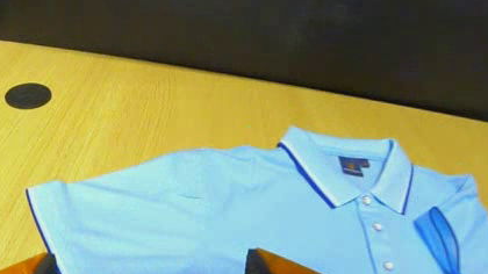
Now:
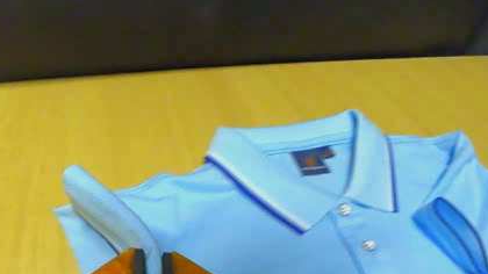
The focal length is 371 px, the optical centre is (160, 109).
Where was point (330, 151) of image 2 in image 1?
[367, 163]
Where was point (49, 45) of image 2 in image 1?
[176, 39]
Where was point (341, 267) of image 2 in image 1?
[353, 235]
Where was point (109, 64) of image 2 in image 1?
[217, 64]
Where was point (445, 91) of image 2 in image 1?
[472, 143]
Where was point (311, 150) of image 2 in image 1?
[354, 158]
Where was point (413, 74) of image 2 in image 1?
[449, 125]
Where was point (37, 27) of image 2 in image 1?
[172, 23]
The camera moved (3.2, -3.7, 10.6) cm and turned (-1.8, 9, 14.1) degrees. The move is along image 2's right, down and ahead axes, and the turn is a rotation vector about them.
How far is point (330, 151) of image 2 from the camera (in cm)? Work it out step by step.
In image 1: (367, 163)
Lens distortion: too large to triangulate
Estimated depth ≈ 29.2 cm
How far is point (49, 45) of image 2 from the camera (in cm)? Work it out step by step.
In image 1: (176, 39)
Lens distortion: too large to triangulate
Estimated depth ≈ 35.5 cm
